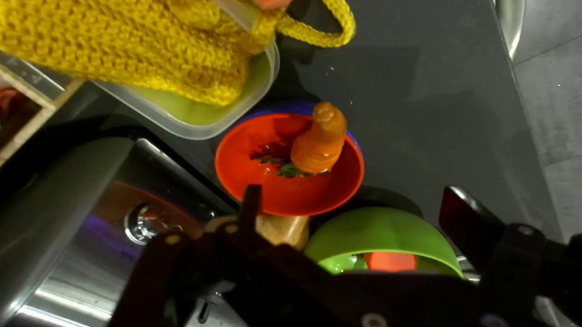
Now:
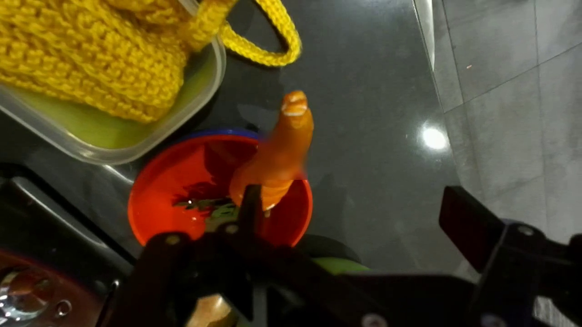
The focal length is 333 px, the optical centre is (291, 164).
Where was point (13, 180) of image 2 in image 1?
[138, 141]
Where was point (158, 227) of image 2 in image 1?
[240, 177]
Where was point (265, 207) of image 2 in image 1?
[319, 171]
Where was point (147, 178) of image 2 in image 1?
[227, 143]
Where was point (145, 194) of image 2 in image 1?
[227, 153]
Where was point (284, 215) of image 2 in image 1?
[339, 175]
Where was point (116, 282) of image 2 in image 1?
[212, 213]
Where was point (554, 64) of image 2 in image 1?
out of view
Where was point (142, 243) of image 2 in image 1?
[228, 191]
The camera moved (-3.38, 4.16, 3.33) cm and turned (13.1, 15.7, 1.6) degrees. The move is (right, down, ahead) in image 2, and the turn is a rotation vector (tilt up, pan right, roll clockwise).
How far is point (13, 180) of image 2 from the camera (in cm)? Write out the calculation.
Match in image 1: (138, 141)
Lens distortion: small
Corrected for the turn = (138, 141) rotated by (-13.1, -15.7, -1.6) degrees = (5, 228)
Disparity in y = 228 - 180 = 48 px
Pixels from centre = 228 - 164 = 64 px
Depth = (focal length · move down - pixels from centre · move ahead) / disparity = (333 · 4.16 - 64 · 3.33) / 48 = (1385.28 - 213.12) / 48 = 1172.16 / 48 = 24.4 cm
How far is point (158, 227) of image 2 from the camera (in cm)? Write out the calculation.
Match in image 1: (240, 177)
Lens distortion: small
Corrected for the turn = (240, 177) rotated by (-13.1, -15.7, -1.6) degrees = (137, 264)
Disparity in y = 264 - 227 = 37 px
Pixels from centre = 264 - 164 = 100 px
Depth = (focal length · move down - pixels from centre · move ahead) / disparity = (333 · 4.16 - 100 · 3.33) / 37 = (1385.28 - 333) / 37 = 1052.28 / 37 = 28.4 cm
